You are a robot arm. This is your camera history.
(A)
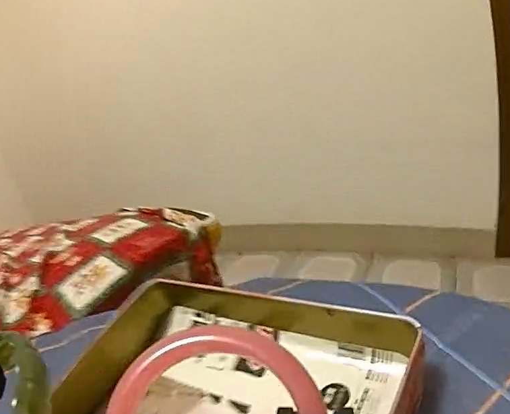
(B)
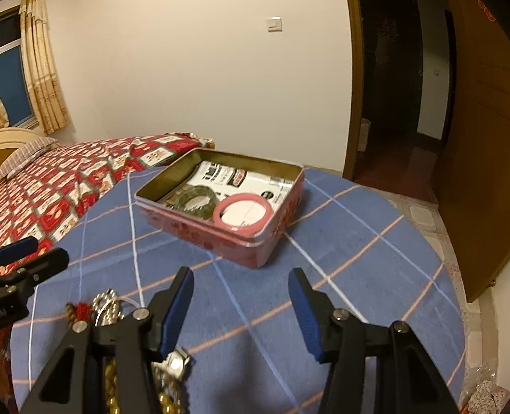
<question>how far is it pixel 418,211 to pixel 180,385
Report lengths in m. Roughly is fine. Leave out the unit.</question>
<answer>1.6</answer>
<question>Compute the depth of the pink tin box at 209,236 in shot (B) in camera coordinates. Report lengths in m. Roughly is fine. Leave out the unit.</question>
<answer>0.2</answer>
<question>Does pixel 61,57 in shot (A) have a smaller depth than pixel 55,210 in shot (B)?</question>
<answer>no</answer>
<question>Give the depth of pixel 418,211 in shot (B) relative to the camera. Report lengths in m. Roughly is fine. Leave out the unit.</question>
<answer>1.2</answer>
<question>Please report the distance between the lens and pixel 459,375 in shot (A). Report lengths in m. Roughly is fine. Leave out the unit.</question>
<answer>0.2</answer>
